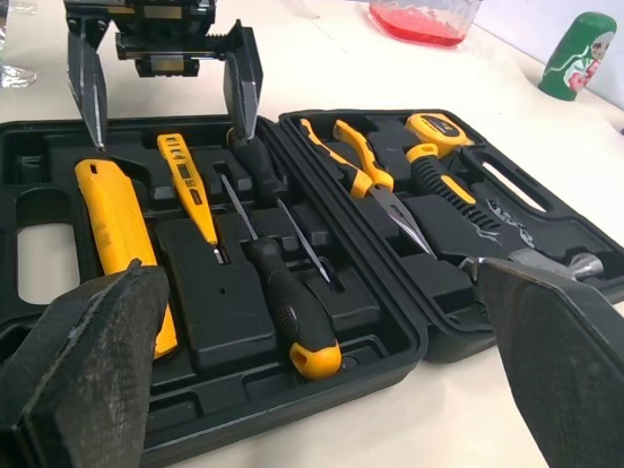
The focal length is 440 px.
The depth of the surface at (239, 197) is 11.6 in.
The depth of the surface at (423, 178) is 13.4 in.
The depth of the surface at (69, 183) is 10.0 in.
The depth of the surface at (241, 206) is 11.0 in.
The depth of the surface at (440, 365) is 9.5 in.
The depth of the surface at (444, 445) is 8.2 in.
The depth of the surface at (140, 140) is 12.0 in.
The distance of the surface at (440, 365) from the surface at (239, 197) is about 6.3 in.
